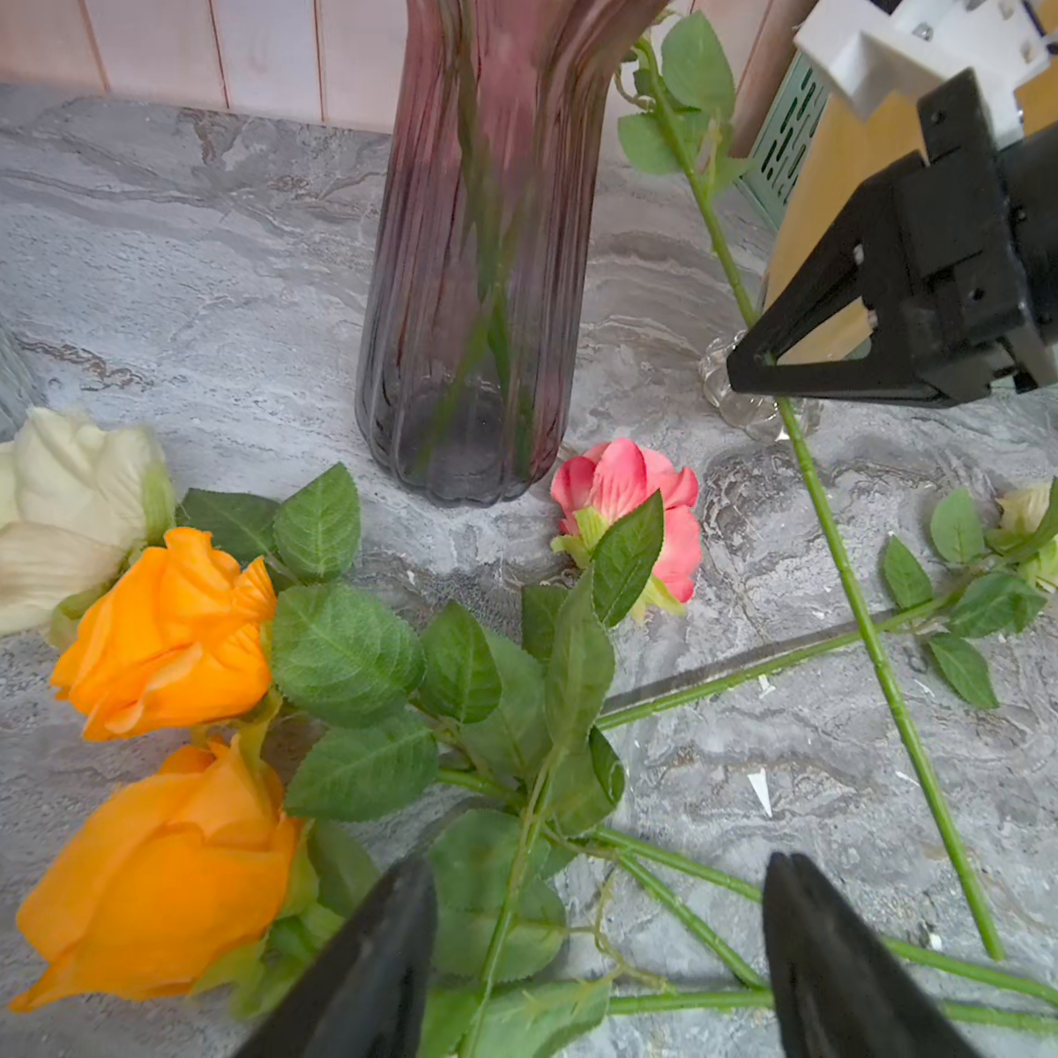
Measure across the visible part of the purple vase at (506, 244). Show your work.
Physical size ≈ 7.5 cm
Edges: (379, 227), (586, 255)
Size in the image = sqrt((586 - 379)^2 + (255 - 227)^2) = 209 px
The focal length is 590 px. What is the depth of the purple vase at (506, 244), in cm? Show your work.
Distance = focal length * physical size / size in the image = 590 * 7.5 / 209 = 21.2 cm
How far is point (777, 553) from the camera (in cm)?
34.5
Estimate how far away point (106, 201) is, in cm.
33.2
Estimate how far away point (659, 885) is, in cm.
23.4
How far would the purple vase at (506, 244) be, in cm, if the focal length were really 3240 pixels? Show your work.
Distance = focal length * physical size / size in the image = 3240 * 7.5 / 209 = 116.3 cm
